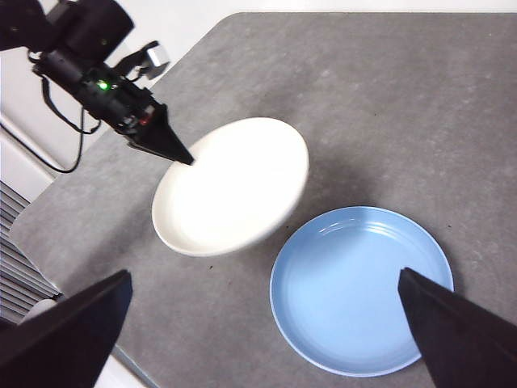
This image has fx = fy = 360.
how wide the cream-white plate at (235,186) is, in inches? Don't use digits.
seven inches
Hey, which is nearer the camera, the desk at (388,97) or the cream-white plate at (235,186)?
the cream-white plate
What depth would a depth sensor at the camera report for the blue plate at (361,289), in inches? Don't use digits.
sixteen inches
